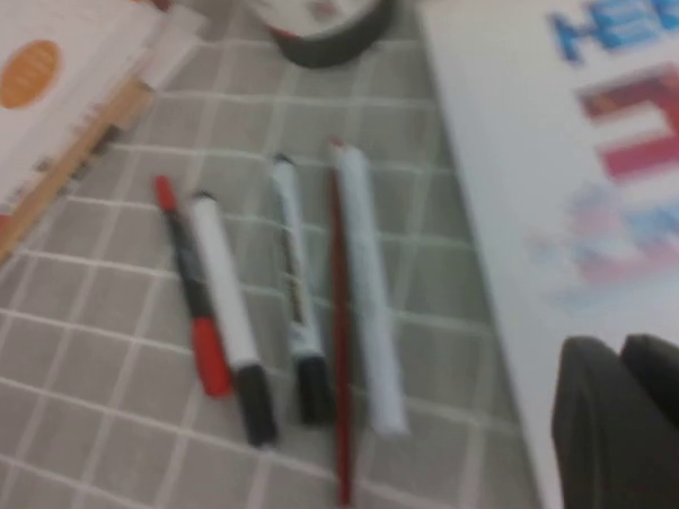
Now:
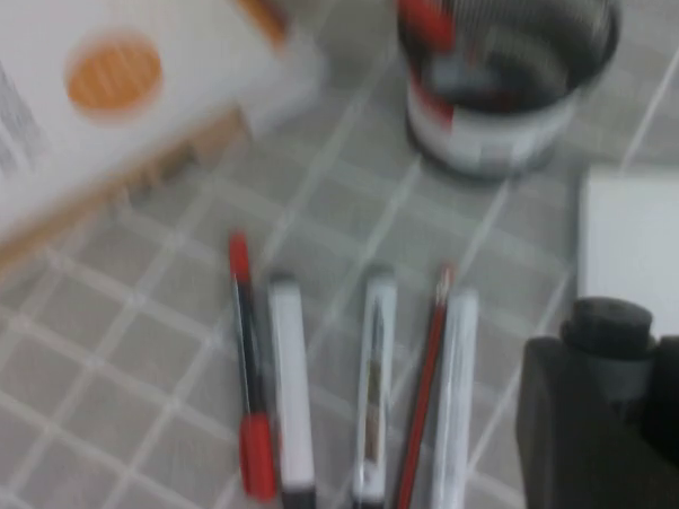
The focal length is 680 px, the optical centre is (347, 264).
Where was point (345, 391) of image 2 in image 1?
[274, 274]
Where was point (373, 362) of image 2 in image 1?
[288, 237]
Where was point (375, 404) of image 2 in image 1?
[292, 274]
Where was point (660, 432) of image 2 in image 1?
on the gripper
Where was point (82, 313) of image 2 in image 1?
[57, 287]
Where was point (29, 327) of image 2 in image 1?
[18, 312]
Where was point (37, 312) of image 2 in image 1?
[23, 298]
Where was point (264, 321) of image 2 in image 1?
[197, 241]
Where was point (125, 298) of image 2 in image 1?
[88, 265]
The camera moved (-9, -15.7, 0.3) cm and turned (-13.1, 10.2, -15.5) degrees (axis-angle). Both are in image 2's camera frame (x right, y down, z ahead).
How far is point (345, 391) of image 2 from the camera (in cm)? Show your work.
Match in image 1: (274, 274)
Lens distortion: small
With the camera's turn undone = (274, 274) rotated by (13.1, -10.2, 15.5) degrees = (167, 77)
Parallax in y = 77 − 391 = -314 px
Pixels from centre = 77 − 264 = -187 px
Depth = (focal length × move down − pixels from centre × move ahead) / parallax = (680 × (-15.7) − (-187) × 0.3) / (-314) = (-10676 − (-56.1)) / (-314) = -10619.9 / (-314) = 33.8 cm
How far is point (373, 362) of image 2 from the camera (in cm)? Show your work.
Match in image 1: (288, 237)
Lens distortion: small
With the camera's turn undone = (288, 237) rotated by (13.1, -10.2, 15.5) degrees = (191, 42)
Parallax in y = 42 − 362 = -320 px
Pixels from centre = 42 − 264 = -222 px
Depth = (focal length × move down − pixels from centre × move ahead) / parallax = (680 × (-15.7) − (-222) × 0.3) / (-320) = (-10676 − (-66.6)) / (-320) = -10609.4 / (-320) = 33.2 cm
